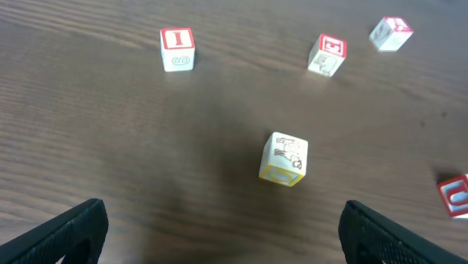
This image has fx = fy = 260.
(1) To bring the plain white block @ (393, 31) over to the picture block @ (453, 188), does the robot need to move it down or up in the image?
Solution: down
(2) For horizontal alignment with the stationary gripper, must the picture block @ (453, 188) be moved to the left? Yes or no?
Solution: yes
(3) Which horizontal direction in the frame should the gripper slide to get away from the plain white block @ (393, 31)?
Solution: left
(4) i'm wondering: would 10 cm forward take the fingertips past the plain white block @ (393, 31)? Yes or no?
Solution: no
